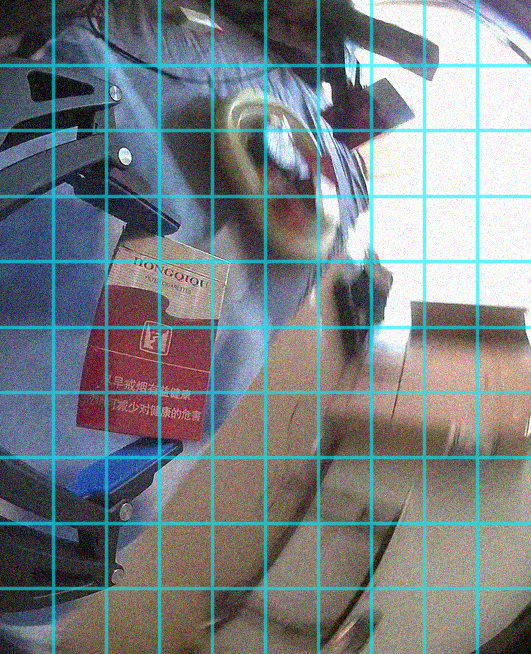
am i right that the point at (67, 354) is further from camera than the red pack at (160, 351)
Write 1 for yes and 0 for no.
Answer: 1
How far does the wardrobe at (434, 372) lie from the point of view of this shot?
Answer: Maybe 1.52 meters.
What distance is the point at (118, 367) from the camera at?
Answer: Close to 0.08 meters.
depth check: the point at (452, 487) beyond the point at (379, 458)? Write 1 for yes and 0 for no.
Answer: 0
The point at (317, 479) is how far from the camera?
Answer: The depth is 1.63 meters.
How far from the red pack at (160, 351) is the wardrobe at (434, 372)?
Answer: Straight line: 1.89 meters.
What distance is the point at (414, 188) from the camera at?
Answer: It's 1.44 meters away.
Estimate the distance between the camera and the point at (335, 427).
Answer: About 1.76 meters.
